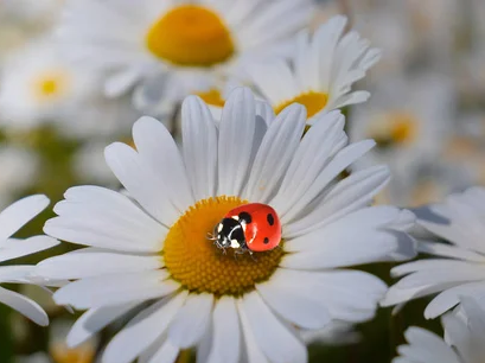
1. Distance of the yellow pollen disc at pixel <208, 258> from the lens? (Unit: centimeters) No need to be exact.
It's 16 cm away.
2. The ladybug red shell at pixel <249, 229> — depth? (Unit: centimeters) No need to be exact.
The ladybug red shell at pixel <249, 229> sits about 16 cm away.
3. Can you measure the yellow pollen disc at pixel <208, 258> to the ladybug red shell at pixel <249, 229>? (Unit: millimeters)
Looks like 9 mm.
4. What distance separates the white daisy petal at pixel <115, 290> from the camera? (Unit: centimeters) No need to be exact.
Estimated at 16 cm.
